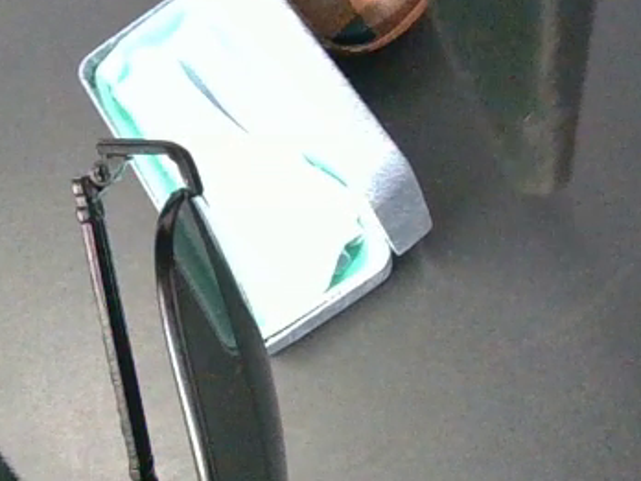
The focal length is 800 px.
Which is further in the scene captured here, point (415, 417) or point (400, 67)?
point (400, 67)

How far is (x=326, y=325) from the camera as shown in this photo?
309 mm

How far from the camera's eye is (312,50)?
25.2 cm

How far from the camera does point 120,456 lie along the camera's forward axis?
0.309 meters

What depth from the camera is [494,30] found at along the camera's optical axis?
9.7 cm

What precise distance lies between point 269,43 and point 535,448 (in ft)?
0.537

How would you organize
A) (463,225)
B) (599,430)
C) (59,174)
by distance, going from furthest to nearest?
(59,174)
(463,225)
(599,430)

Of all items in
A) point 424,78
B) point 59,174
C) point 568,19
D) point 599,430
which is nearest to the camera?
point 568,19

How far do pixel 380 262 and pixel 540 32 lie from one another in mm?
209

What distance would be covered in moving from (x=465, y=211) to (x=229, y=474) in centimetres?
23.2

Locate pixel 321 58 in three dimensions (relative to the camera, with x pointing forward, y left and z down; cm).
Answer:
(25.0, 0.0, -5.6)

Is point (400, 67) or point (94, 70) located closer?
point (400, 67)

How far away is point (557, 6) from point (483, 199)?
0.227 meters

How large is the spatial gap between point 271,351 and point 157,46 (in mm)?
150

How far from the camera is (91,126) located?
0.364 meters

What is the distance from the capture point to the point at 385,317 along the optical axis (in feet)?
0.997

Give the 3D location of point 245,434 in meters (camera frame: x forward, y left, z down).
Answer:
(0.096, 0.009, 0.024)

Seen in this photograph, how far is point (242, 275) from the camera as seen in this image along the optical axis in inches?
12.39

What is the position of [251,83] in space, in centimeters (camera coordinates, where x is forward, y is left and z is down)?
(34.3, 3.0, -6.6)

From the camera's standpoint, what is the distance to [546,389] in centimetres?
28.3

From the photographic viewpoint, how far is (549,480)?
0.894ft

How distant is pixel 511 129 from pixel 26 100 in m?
0.322
